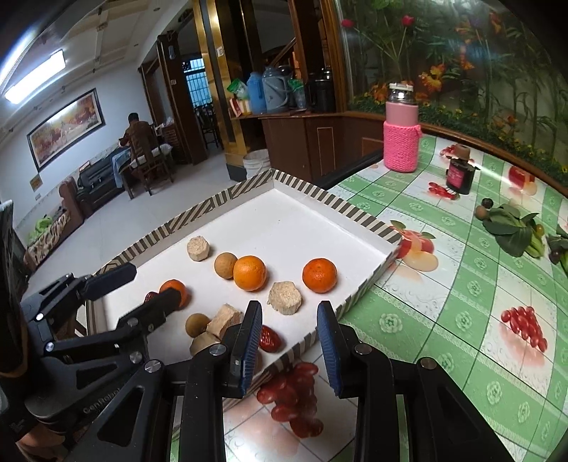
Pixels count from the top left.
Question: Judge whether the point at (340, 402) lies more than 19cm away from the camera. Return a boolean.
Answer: false

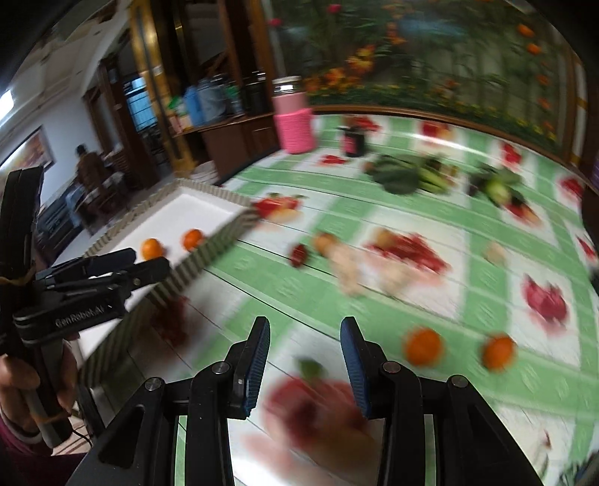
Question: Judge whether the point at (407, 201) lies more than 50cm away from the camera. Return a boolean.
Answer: false

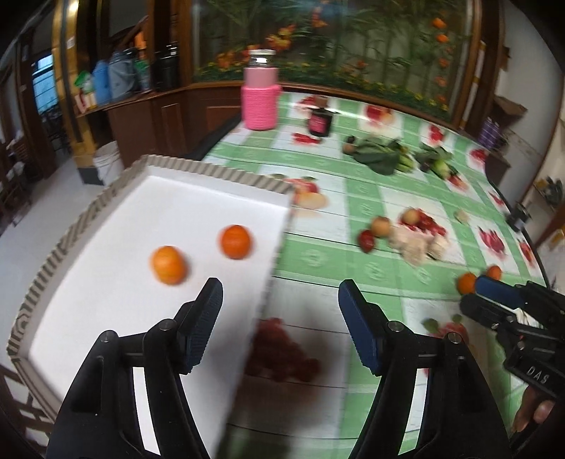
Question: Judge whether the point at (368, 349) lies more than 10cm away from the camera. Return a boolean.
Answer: false

